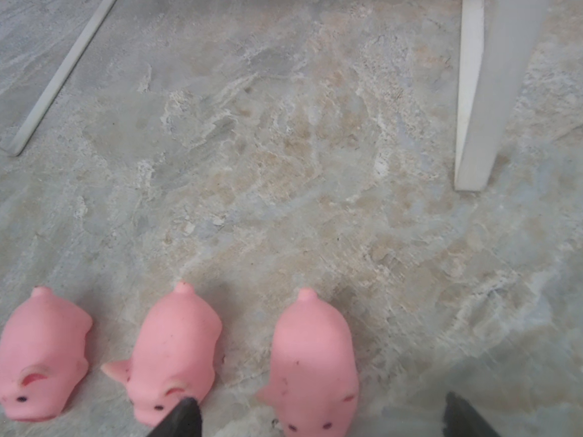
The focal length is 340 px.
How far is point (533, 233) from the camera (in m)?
0.140
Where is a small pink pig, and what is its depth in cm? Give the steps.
Pixel: (166, 372)
Edge pixels: (141, 328), (205, 396)
Size in the image = √((205 - 141)² + (396 - 328)²) = 93 px
True size ≈ 3.5 cm
Depth = focal length × true size / size in the image = 340 × 3.5 / 93 = 12.8 cm
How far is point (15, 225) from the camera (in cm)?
20.0
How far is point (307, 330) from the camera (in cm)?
11.8
